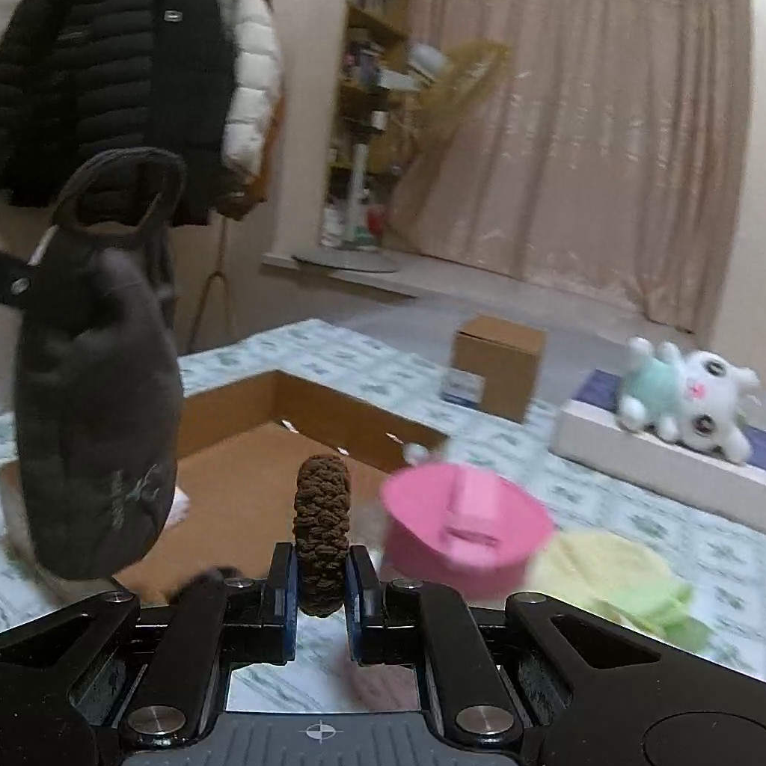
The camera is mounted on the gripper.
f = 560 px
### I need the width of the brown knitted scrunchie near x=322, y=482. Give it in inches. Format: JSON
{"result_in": 0.5}

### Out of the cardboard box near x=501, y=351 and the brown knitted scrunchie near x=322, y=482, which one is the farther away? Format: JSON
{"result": "cardboard box"}

